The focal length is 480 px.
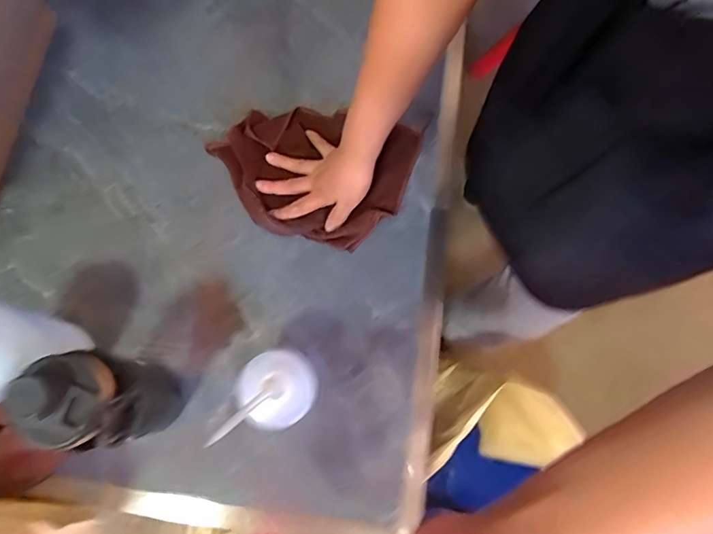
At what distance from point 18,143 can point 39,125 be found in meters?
0.04

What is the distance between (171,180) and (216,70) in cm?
17.4

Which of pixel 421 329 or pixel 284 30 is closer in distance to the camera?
pixel 421 329

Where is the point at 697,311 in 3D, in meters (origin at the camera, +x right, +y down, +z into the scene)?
(0.689, 0.091, 1.039)

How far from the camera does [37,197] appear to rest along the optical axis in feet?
1.94

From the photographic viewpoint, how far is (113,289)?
1.871 feet

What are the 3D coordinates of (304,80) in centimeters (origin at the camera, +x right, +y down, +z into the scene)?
(-7.5, -26.5, 67.8)

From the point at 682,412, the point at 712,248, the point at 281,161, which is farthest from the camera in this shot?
the point at 281,161

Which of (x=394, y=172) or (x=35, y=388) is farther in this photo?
(x=394, y=172)

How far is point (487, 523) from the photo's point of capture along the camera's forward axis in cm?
26.5

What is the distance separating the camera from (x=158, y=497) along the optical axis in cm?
53.2

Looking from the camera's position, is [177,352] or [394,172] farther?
[394,172]

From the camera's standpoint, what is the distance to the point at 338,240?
611 millimetres

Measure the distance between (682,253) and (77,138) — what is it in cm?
73.5

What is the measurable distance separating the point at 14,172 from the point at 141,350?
0.981 ft

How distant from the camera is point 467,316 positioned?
34.38 inches

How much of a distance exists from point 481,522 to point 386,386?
1.043 feet

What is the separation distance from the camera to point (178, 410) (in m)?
0.54

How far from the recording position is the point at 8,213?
0.58 m

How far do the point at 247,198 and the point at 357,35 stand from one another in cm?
29.8

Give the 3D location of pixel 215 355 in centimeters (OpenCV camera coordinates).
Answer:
(-17.0, 10.7, 56.5)

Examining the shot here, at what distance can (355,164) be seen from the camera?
1.783 ft

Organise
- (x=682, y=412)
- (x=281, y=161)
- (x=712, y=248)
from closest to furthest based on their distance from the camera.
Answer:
(x=682, y=412) < (x=712, y=248) < (x=281, y=161)
